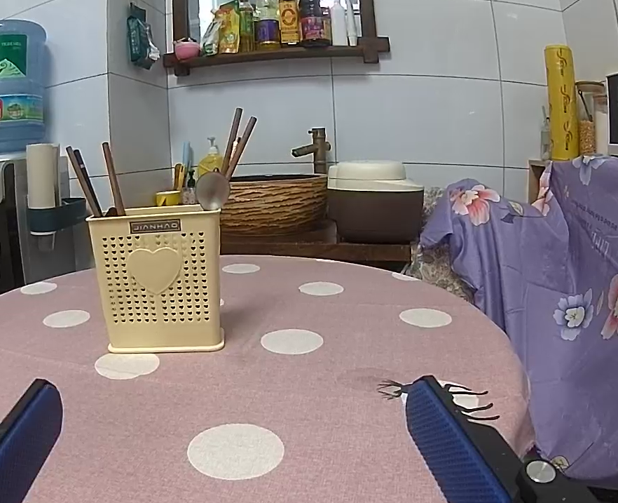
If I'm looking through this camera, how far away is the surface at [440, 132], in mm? It's about 1373 mm away.
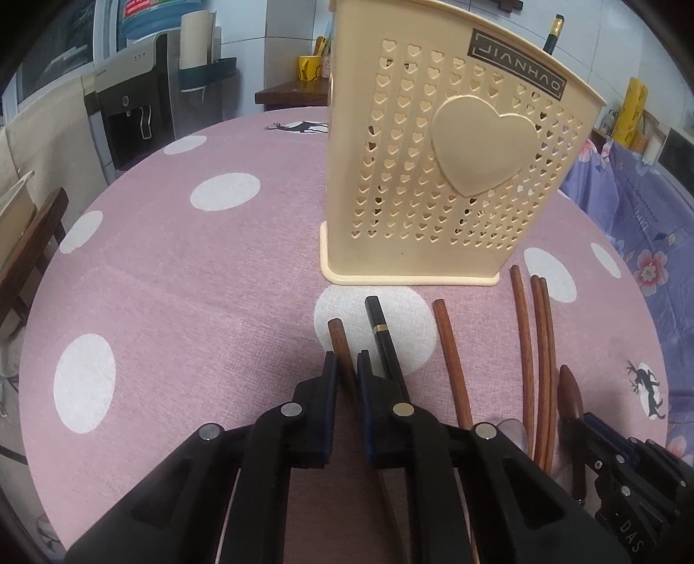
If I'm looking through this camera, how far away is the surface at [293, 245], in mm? It's about 180 mm away.
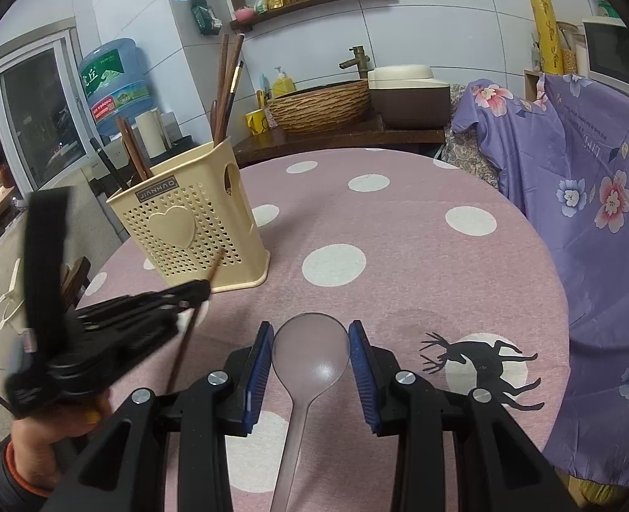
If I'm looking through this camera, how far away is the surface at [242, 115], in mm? It's about 1024 mm away.
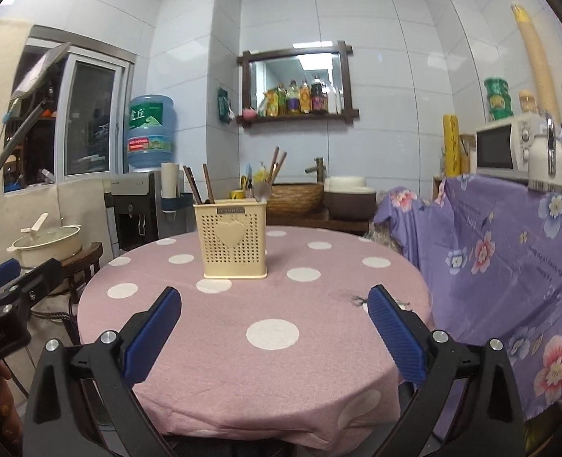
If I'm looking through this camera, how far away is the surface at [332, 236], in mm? It's about 764 mm away.
